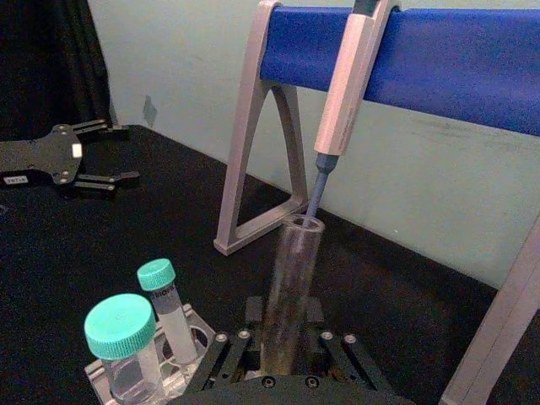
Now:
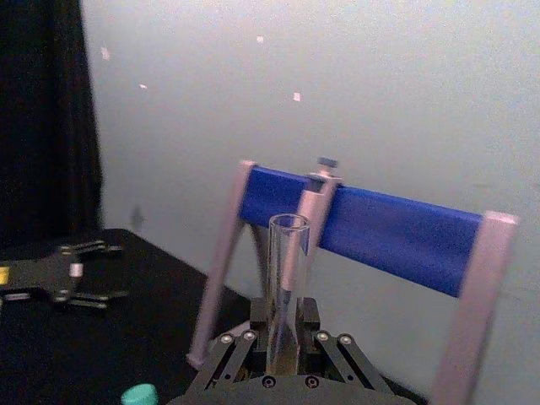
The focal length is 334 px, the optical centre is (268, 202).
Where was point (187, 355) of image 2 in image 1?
[214, 241]
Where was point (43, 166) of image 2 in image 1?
[39, 57]
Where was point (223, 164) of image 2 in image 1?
[237, 28]
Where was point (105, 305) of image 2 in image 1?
[115, 187]
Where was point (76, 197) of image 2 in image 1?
[82, 92]
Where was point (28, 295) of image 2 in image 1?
[26, 179]
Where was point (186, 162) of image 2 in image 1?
[194, 33]
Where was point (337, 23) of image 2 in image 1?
out of view
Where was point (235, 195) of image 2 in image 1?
[254, 48]
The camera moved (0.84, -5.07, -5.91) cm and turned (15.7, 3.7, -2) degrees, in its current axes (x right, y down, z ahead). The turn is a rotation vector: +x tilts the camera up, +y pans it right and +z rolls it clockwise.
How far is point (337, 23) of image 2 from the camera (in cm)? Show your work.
Match in image 1: out of view, so can't triangulate
Estimated depth: about 42.1 cm
